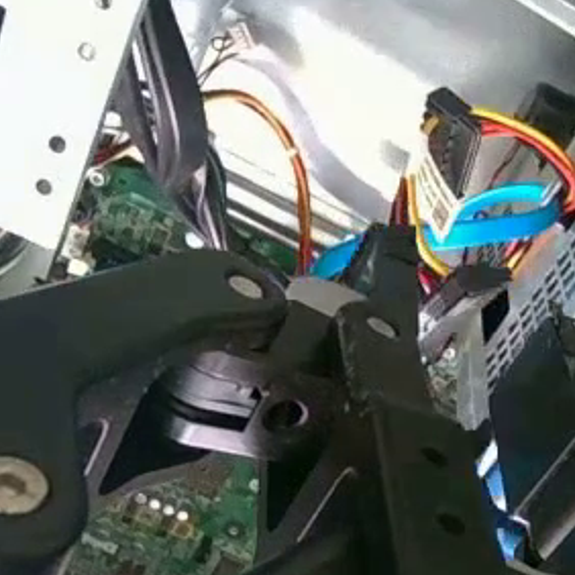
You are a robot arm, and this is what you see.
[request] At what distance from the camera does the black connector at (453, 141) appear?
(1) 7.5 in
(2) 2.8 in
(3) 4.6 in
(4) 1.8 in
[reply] (1) 7.5 in
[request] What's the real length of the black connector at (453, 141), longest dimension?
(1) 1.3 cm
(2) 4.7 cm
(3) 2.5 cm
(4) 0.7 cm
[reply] (3) 2.5 cm
